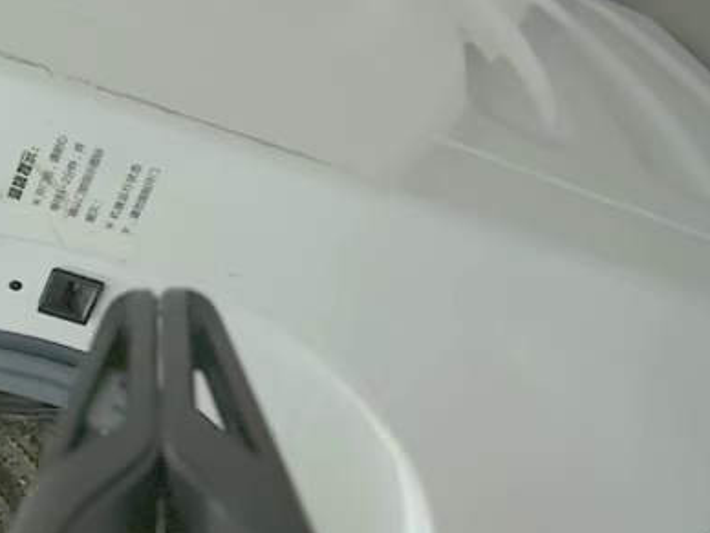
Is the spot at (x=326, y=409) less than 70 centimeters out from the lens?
yep

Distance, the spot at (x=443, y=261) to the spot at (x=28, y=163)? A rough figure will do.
The spot at (x=443, y=261) and the spot at (x=28, y=163) sit about 16 centimeters from each other.

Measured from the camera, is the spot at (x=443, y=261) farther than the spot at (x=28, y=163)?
yep

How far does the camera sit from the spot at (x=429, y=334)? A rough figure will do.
Relative to the camera, the spot at (x=429, y=334) sits at a depth of 37 centimeters.

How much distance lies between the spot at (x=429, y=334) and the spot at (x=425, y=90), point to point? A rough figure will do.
From the spot at (x=429, y=334) to the spot at (x=425, y=90) it is 12 centimeters.

